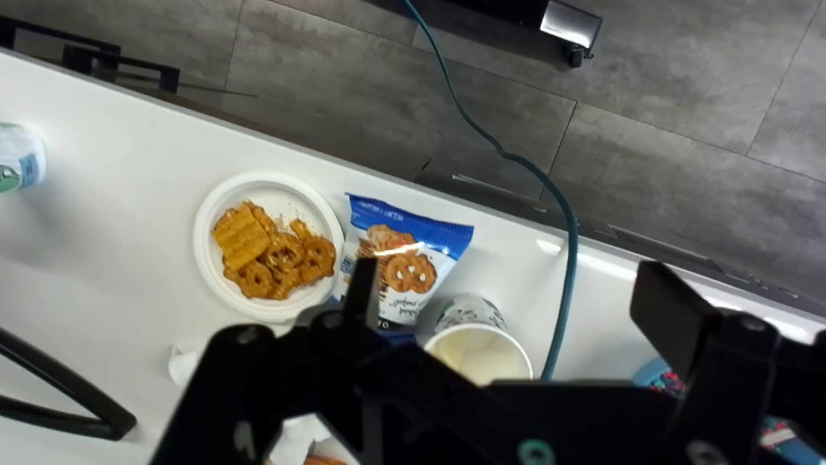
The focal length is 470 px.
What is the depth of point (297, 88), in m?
1.346
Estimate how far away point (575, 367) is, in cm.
50.3
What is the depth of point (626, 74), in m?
1.302
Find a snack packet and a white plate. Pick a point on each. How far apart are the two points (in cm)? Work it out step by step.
Snack packet: pixel (417, 244), depth ≈ 43.5 cm
White plate: pixel (282, 194), depth ≈ 47.3 cm
Offset in the image plane ≈ 14.3 cm
Depth offset = 47.3 − 43.5 = 3.8 cm
Straight-line distance = √(offset in the image plane² + depth offset²) = √(14.3² + 3.8²) = 14.8 cm
